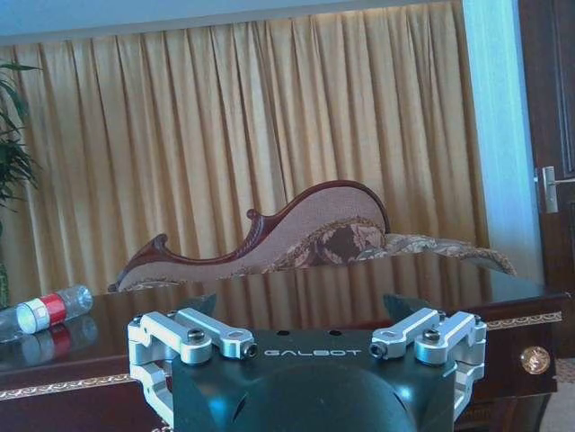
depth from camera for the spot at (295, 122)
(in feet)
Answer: 8.7 ft
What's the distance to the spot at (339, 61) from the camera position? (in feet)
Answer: 8.7 ft
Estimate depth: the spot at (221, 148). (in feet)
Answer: 8.5 ft
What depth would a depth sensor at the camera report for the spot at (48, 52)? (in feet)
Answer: 8.2 ft
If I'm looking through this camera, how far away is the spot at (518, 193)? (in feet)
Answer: 6.5 ft
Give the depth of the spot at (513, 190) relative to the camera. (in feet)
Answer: 6.6 ft
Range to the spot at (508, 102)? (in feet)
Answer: 6.4 ft
